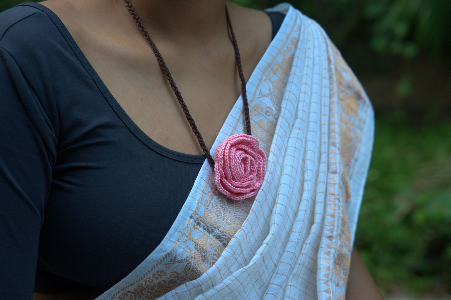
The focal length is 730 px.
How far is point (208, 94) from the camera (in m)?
0.770
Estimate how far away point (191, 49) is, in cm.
77.6
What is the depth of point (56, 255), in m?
0.679
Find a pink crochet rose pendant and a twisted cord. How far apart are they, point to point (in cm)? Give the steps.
Pink crochet rose pendant: at (239, 166), depth ≈ 73.3 cm
Twisted cord: at (241, 75), depth ≈ 80.1 cm
Gap across the image ≈ 9.9 cm
Depth gap = 80.1 - 73.3 = 6.8 cm
Distance = sqrt(gap across the image^2 + depth gap^2) = sqrt(9.9^2 + 6.8^2) = 12.0 cm
